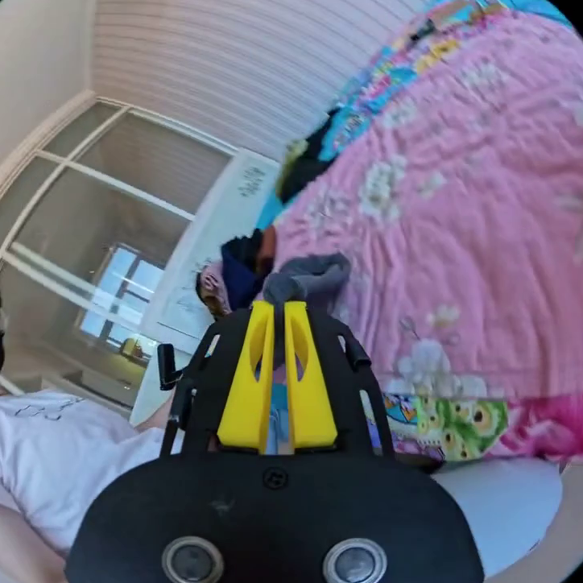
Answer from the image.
lens-to-pixel (167, 110) distance = 5.0 ft
pixel (219, 411) depth estimate = 0.2 ft
straight-line distance pixel (402, 250) to pixel (103, 215) = 6.6 ft
depth at pixel (103, 215) = 4.4 ft
how much farther pixel (101, 180) is than pixel (402, 250) = 3.1 ft
pixel (148, 165) distance from viewpoint = 5.2 ft
